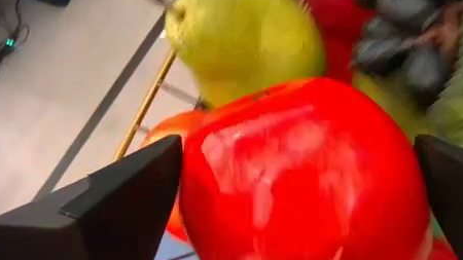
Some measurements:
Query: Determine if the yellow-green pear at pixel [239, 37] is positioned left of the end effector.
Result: yes
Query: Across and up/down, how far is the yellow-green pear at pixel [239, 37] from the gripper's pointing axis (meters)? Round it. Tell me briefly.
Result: Shift 0.02m left and 0.03m up.
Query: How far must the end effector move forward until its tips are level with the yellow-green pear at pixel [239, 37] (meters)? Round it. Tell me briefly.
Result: 0.04m in the pointing direction.
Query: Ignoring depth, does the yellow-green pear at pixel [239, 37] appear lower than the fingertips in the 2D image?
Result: No.
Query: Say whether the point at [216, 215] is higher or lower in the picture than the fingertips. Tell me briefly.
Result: In the picture, the point at [216, 215] appears lower than the fingertips.
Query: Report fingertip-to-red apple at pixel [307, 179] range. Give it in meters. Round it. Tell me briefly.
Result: About 0.03m from the red apple at pixel [307, 179].
